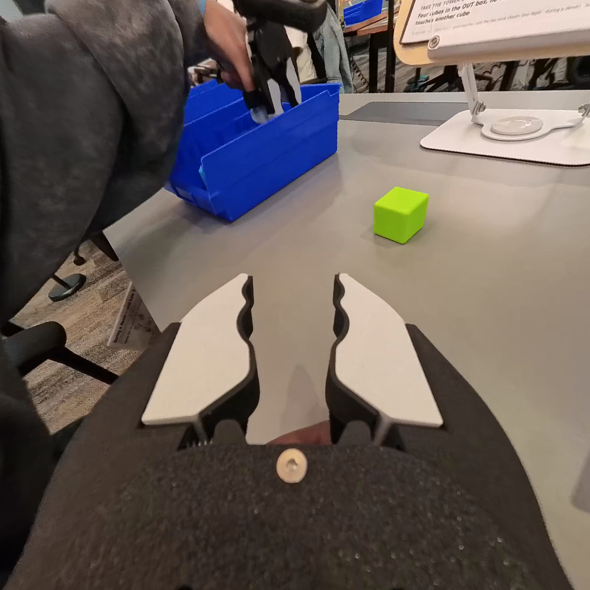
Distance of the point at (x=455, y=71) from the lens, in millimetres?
around 2244 mm
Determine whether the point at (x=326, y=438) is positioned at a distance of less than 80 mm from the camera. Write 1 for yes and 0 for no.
0
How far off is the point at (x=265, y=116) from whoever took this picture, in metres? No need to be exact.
around 0.42 m
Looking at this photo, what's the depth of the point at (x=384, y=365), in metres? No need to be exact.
around 0.08 m
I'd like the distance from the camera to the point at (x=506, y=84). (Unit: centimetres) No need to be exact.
around 184 cm
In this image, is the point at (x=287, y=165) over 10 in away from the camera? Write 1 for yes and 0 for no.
1
